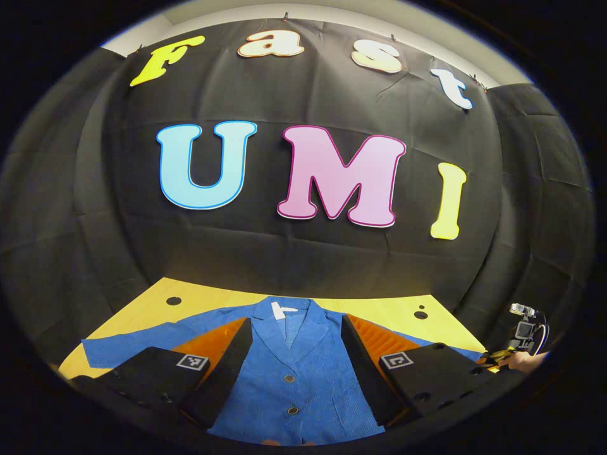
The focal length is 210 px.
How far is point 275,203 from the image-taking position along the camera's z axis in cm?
57.3

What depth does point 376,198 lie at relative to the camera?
574mm

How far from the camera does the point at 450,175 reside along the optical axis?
0.554 metres

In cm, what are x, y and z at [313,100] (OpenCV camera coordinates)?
(3.6, -42.0, 48.2)

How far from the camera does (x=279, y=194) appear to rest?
56.6cm

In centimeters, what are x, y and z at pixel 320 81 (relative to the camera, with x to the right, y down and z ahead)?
(5.8, -50.2, 46.0)

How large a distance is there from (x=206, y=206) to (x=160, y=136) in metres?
0.331

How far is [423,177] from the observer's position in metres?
0.557

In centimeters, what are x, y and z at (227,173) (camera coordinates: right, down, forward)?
(-21.8, -17.9, 53.7)

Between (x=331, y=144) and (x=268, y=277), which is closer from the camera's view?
(x=331, y=144)

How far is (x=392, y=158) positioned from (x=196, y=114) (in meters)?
0.622

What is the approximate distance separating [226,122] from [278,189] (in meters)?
0.284

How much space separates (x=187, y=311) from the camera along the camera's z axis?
0.486 m

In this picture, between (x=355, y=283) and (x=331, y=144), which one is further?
(x=355, y=283)

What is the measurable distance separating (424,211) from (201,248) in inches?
30.00

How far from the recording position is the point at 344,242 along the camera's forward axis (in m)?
0.619

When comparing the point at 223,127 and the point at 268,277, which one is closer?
the point at 223,127

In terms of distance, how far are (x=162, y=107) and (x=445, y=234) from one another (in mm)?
1139

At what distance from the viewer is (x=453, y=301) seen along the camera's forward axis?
0.728 m

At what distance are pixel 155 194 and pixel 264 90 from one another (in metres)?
0.524

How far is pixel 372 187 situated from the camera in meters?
0.563
